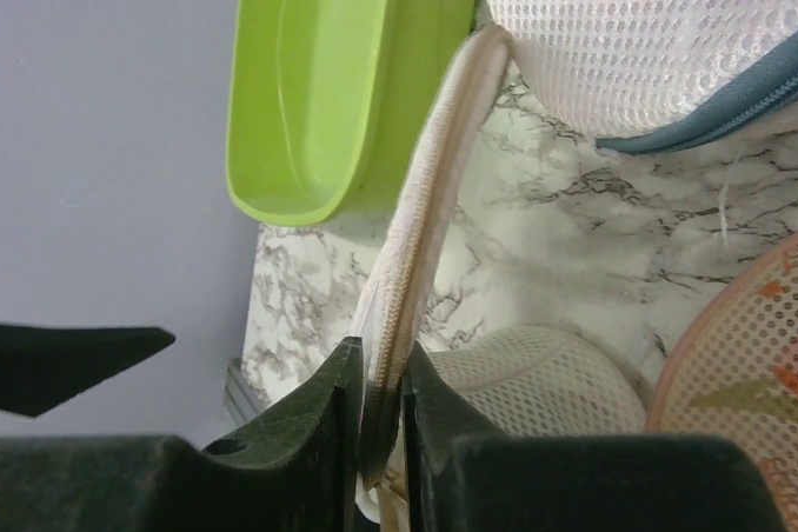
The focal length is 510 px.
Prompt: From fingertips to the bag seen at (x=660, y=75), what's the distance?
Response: 99 millimetres

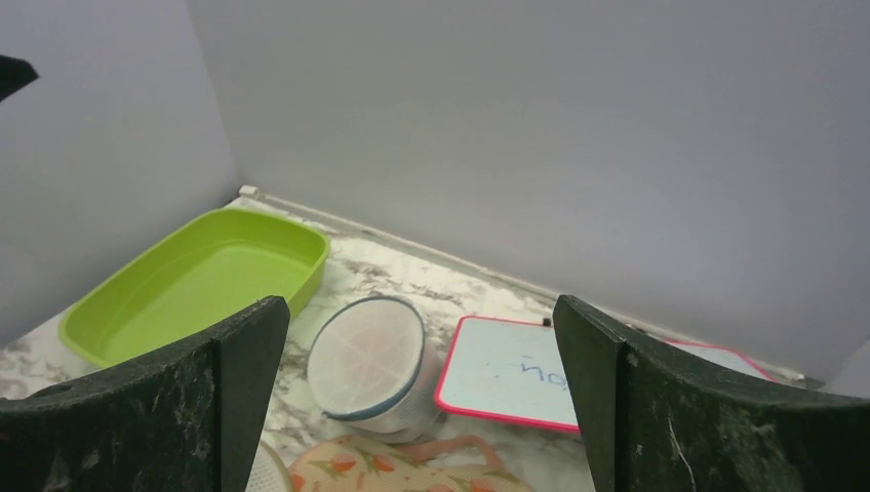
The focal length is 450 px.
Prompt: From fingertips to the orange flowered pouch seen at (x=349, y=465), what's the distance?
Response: 444 millimetres

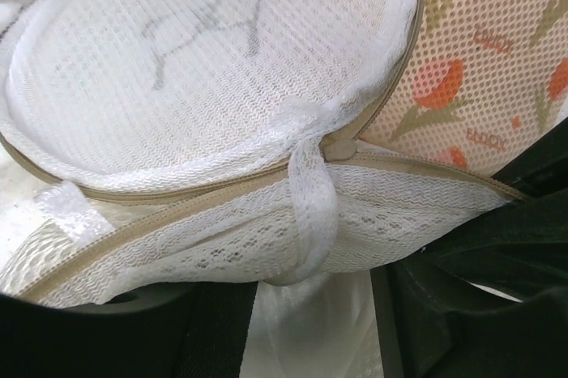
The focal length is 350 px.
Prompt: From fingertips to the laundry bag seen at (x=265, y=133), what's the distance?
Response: 61 millimetres

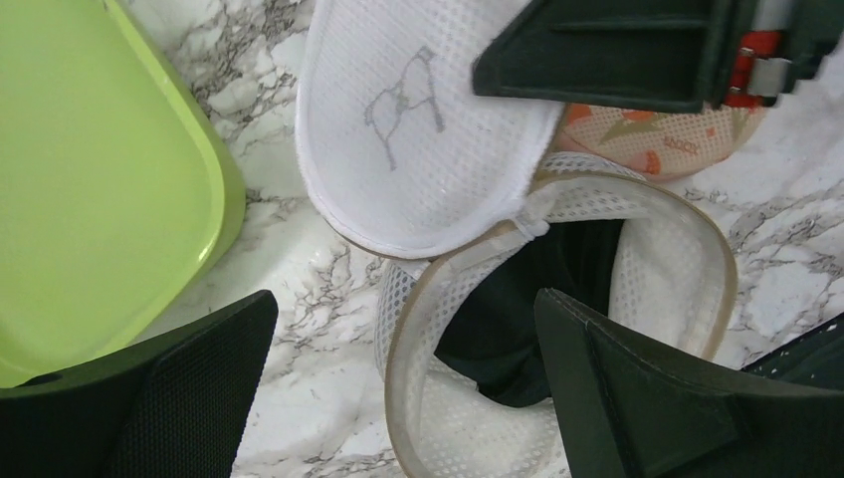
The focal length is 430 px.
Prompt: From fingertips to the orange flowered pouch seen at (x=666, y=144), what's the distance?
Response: 206 millimetres

